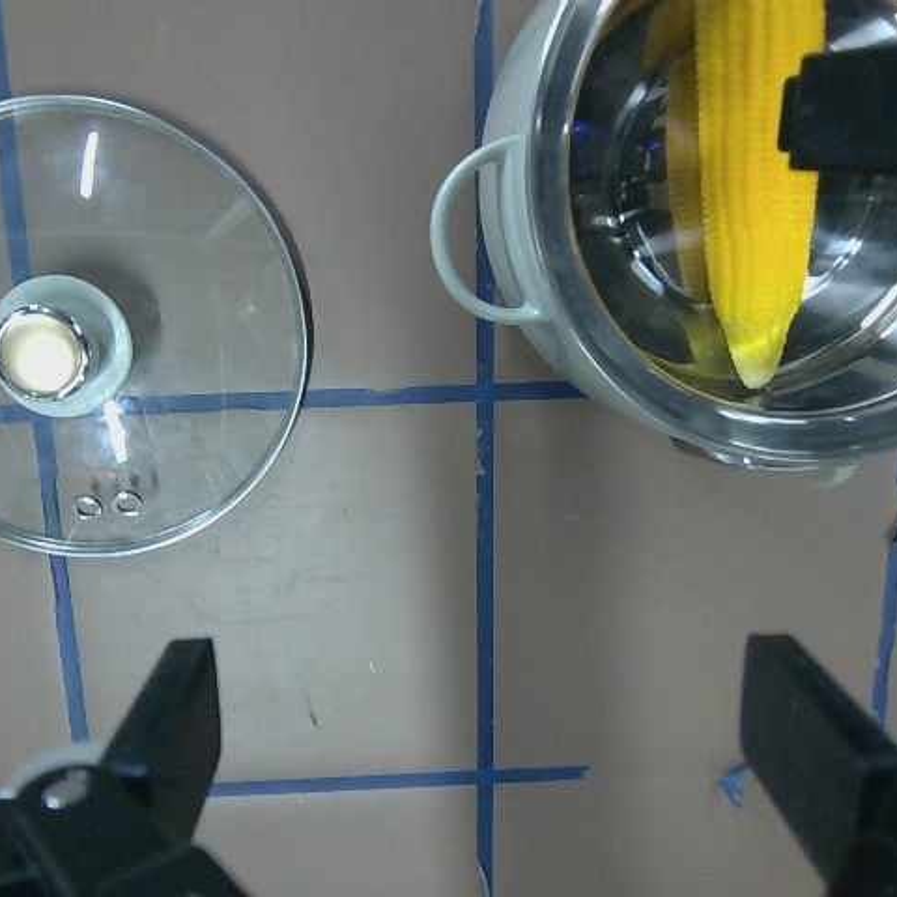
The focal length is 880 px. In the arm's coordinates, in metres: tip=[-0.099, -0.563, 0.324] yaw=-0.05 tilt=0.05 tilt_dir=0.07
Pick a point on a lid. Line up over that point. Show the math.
Lid: at (77, 303)
Where the gripper would land: (419, 399)
Offset right in the picture ≈ -0.163 m
Offset up in the picture ≈ 0.056 m
Picture right, in the arm's axes = (cos(yaw), sin(yaw)) = (cos(-0.05), sin(-0.05)) = (0.999, -0.050)
Picture up, in the arm's axes = (-sin(yaw), cos(yaw)) = (0.050, 0.999)
Move = offset right · picture right + offset up · picture up = -0.163 · (0.999, -0.050) + 0.056 · (0.050, 0.999) = (-0.160, 0.064) m
Goal = tip + move = (-0.099, -0.563) + (-0.160, 0.064) = (-0.259, -0.499) m
Length of the move = √((-0.160)² + 0.064²) = 0.172 m
Lined up before moving (within 0.02 m)? 0.172 ≥ 0.02, so no
